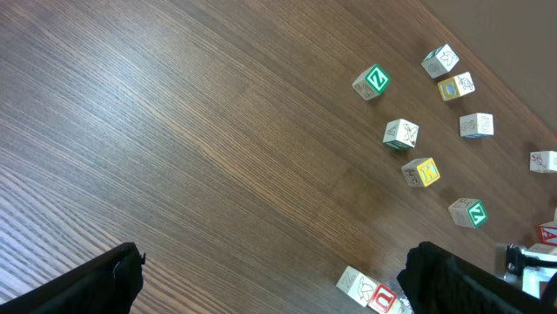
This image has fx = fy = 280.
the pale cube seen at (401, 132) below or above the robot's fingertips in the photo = above
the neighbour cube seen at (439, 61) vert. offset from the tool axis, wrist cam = 21 millimeters up
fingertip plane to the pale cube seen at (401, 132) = 270 millimeters
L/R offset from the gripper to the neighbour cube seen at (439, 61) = 225 millimeters right
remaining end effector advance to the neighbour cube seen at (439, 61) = 341 millimeters
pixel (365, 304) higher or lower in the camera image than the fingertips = lower
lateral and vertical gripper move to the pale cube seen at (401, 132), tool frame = 159 millimeters right, then 58 millimeters down
